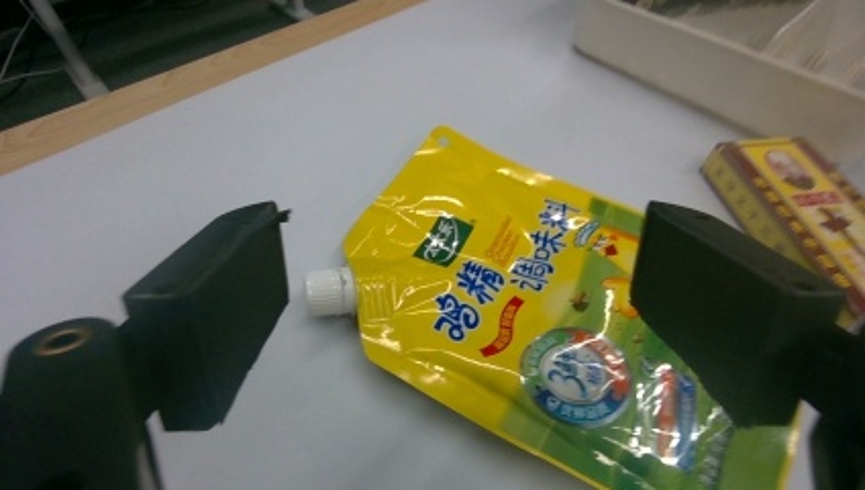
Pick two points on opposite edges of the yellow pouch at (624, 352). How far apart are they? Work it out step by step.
Actual size ≈ 20.0 cm
Edges: (362, 214), (790, 440)
Size in pixels = √((790 − 362)² + (440 − 214)²) = 484 px
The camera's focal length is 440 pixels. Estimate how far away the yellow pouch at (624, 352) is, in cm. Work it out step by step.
Depth = focal length × actual size ÷ size in pixels = 440 × 20.0 ÷ 484 = 18.2 cm
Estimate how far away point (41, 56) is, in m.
1.40
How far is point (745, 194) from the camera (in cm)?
24.9
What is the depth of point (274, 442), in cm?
17.1
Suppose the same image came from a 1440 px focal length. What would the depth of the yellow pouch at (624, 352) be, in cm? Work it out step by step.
Depth = focal length × actual size ÷ size in pixels = 1440 × 20.0 ÷ 484 = 59.5 cm
